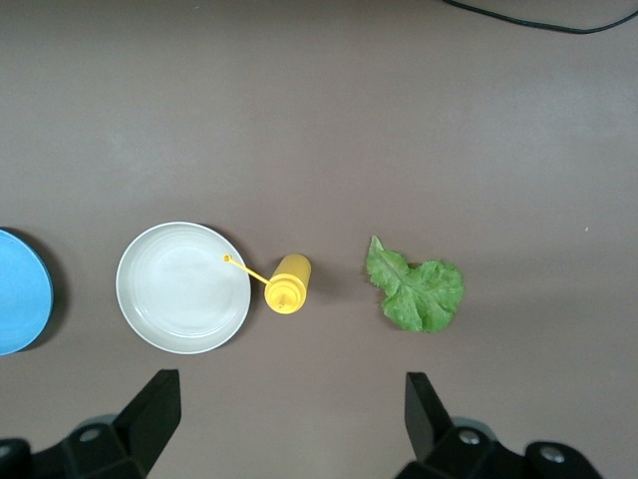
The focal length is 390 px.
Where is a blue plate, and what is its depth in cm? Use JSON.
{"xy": [25, 279], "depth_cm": 57.3}
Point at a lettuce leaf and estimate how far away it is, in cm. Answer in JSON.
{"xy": [424, 294], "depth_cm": 56.7}
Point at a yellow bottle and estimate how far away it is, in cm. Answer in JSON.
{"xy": [286, 288], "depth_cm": 43.0}
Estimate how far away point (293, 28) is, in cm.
53.2
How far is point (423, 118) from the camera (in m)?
0.55
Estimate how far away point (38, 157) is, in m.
0.56
